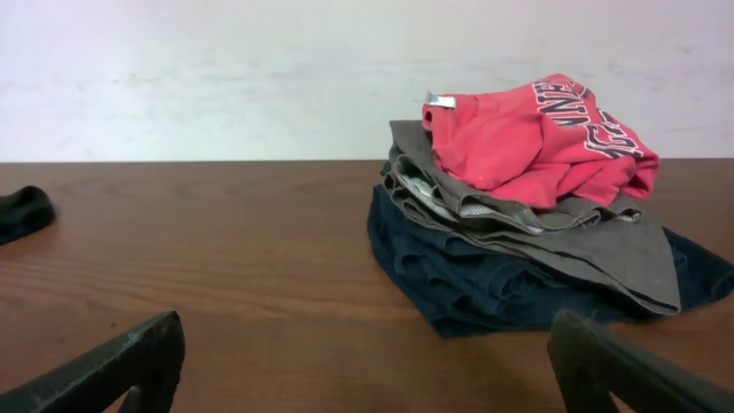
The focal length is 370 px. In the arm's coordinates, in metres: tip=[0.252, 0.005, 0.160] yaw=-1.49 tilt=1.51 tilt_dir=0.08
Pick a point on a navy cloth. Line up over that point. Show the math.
Navy cloth: at (483, 291)
Going straight down, the gripper lands: below the picture
Offset right in the picture: about 0.085 m
Offset up in the picture: about 0.162 m
Picture right, in the arm's axes = (cos(yaw), sin(yaw)) = (cos(-1.49), sin(-1.49)) = (0.081, -0.997)
Picture up, in the arm's axes = (-sin(yaw), cos(yaw)) = (0.997, 0.081)
Move = offset right * picture right + offset up * picture up = 0.085 * (0.081, -0.997) + 0.162 * (0.997, 0.081) = (0.168, -0.072) m
New position = tip + move = (0.252, 0.005) + (0.168, -0.072) = (0.420, -0.067) m
Length of the move = sqrt(0.168^2 + (-0.072)^2) = 0.183 m
Lined up already (within 0.02 m)? 0.183 >= 0.02, so no
